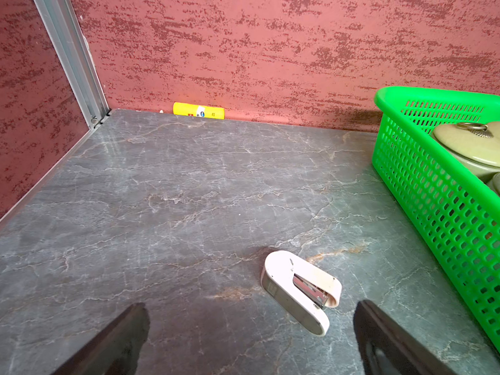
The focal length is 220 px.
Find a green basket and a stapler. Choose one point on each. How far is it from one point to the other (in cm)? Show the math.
Green basket: pixel (499, 261), depth ≈ 16.5 cm
Stapler: pixel (301, 286), depth ≈ 18.0 cm
Difference in the image plane ≈ 15.1 cm
Depth difference = 18.0 - 16.5 = 1.5 cm
Total distance = √(difference in the image plane² + depth difference²) = √(15.1² + 1.5²) = 15.2 cm
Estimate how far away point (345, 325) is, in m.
0.183
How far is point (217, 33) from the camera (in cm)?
35.6
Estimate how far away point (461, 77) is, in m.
0.399
